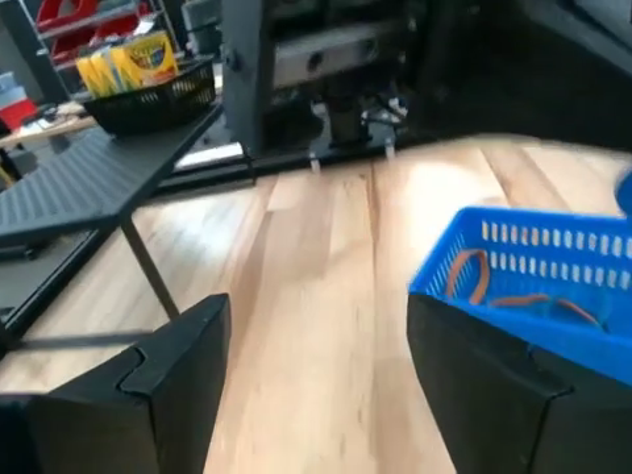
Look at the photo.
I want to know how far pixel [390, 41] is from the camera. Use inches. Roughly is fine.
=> 5
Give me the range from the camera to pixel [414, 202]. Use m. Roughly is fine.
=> 0.49
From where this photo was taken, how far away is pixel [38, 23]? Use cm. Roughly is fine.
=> 413
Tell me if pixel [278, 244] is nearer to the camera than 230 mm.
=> No.
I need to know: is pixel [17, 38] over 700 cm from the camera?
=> No.
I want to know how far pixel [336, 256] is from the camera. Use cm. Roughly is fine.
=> 44
